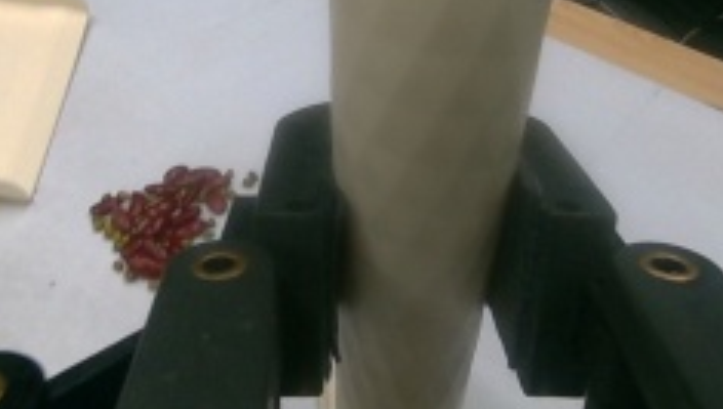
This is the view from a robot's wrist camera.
The image puts the beans at pixel x=164, y=213 at a depth of 30.5 centimeters.
The spot at pixel x=644, y=382 is at a depth of 6.4 centimeters.
The camera's distance to the spot at pixel x=287, y=38 is greater than its distance to the spot at pixel x=613, y=376 by 34.8 centimeters.
